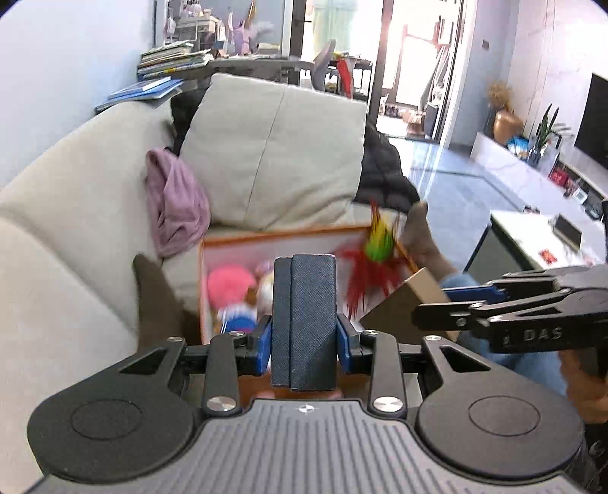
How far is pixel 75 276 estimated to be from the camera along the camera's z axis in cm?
28.8

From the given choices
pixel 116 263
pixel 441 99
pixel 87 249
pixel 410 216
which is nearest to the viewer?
pixel 87 249

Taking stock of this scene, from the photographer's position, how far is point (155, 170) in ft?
1.62

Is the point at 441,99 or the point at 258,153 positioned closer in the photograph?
the point at 258,153

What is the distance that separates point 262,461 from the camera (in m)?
0.04

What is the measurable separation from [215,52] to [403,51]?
276.6cm

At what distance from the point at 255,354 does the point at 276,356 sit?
25mm

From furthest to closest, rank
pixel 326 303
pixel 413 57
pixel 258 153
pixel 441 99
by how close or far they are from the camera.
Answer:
pixel 413 57 → pixel 441 99 → pixel 258 153 → pixel 326 303

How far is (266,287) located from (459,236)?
1.42 meters

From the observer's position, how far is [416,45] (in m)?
2.71

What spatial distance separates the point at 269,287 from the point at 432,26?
4017 mm

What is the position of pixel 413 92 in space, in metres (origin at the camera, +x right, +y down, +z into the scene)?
(1.436, -2.164, 3.172)

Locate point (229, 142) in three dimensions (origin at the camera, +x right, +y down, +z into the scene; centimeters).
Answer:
(-16.6, -24.0, 56.4)

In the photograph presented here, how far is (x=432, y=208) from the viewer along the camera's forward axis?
5.383 ft

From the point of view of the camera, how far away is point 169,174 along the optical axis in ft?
1.57

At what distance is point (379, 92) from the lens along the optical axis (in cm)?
219.3

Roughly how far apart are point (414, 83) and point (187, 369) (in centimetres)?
405.0

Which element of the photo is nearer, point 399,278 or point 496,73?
point 399,278

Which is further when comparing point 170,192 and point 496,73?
point 496,73

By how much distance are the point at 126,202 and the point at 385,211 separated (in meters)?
0.59

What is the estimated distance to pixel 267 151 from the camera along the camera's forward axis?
1.878ft

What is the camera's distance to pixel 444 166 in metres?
2.21

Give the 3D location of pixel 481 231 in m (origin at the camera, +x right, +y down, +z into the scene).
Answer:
(1.074, -0.137, 1.501)
